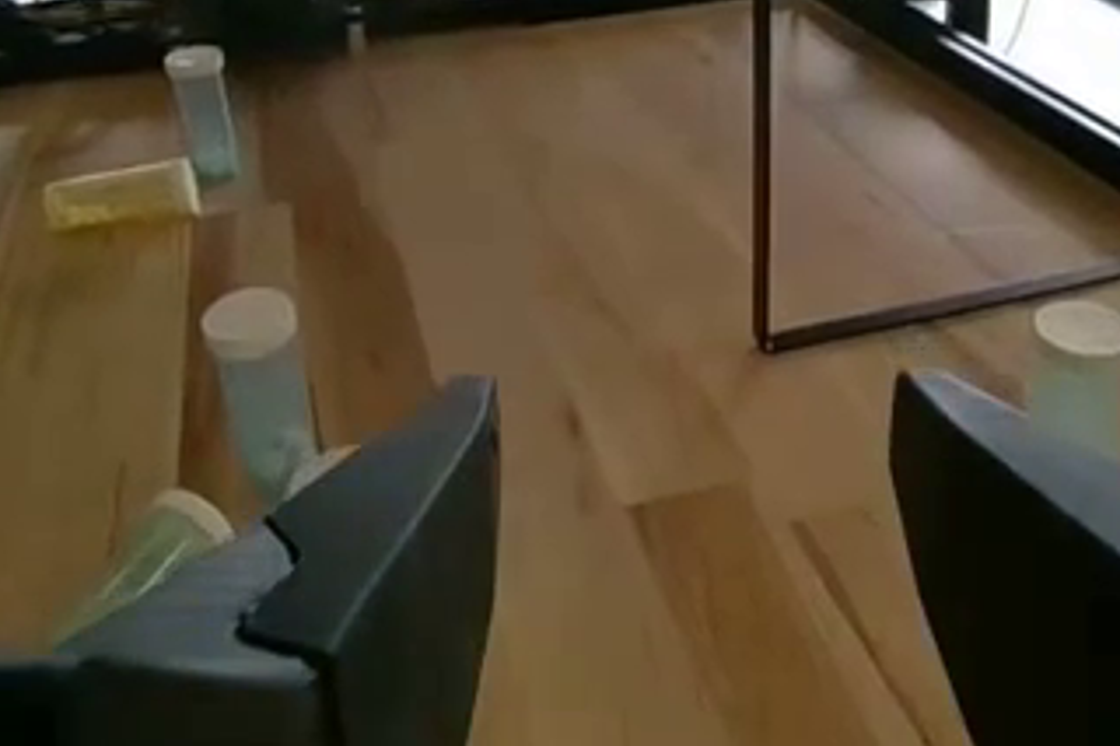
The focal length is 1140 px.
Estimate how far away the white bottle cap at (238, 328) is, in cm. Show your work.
Real size ≈ 2.7 cm
Endpoints: (207, 344), (292, 301)
Apparent size = √((292 − 207)² + (344 − 301)²) = 95 px
Distance from the camera = focal length × real size / apparent size = 1140 × 2.7 / 95 = 32.4 cm
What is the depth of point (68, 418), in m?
0.391
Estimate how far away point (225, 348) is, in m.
0.325
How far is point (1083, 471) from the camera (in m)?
0.082
